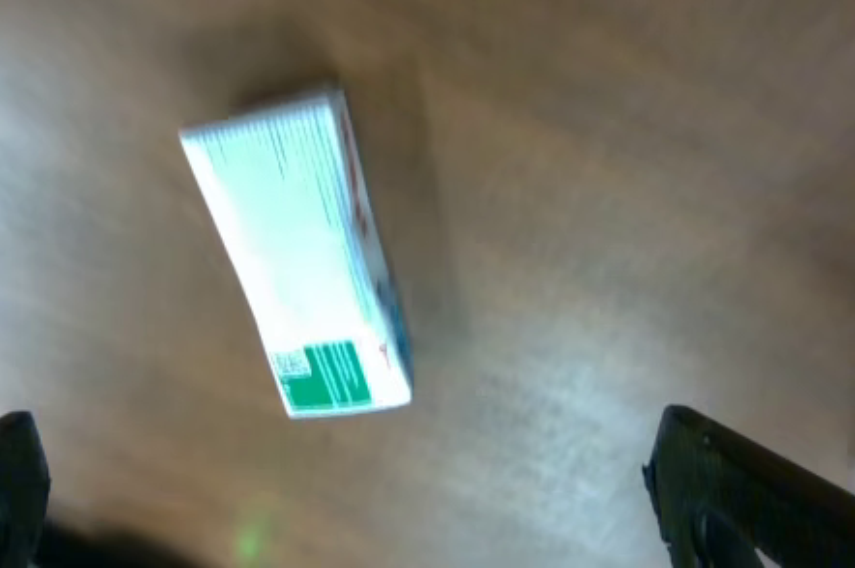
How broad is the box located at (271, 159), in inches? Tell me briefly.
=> 2.0 in, roughly.
